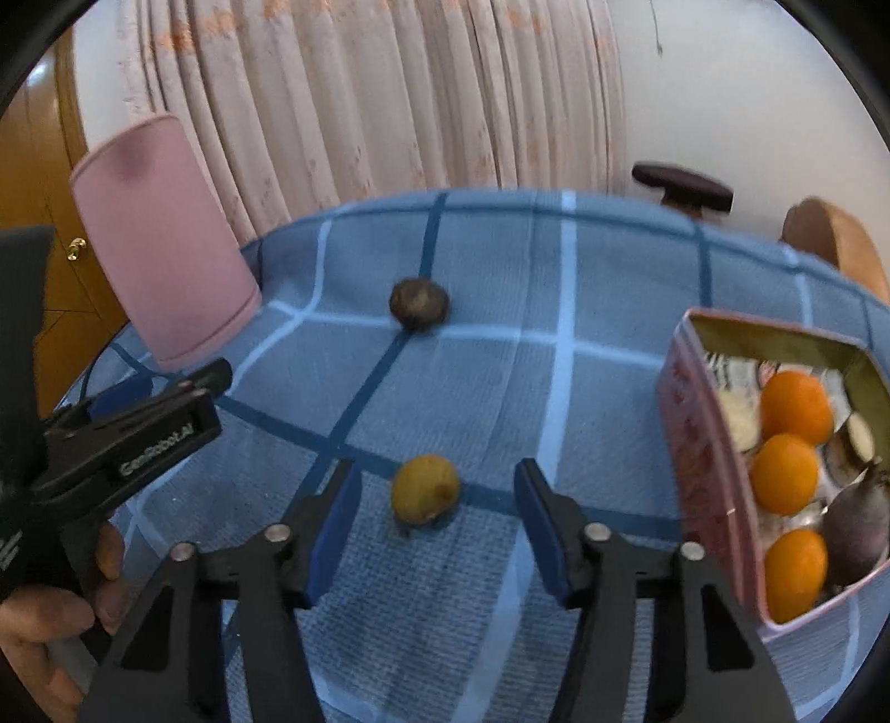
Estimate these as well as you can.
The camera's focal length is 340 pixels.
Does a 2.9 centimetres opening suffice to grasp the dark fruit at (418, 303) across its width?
no
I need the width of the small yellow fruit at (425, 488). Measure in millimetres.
28 millimetres
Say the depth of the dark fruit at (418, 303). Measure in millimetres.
213 millimetres
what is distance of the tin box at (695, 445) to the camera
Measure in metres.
0.108 metres
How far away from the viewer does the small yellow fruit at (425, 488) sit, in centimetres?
12.2 centimetres
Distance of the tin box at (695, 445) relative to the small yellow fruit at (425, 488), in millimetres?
112 millimetres
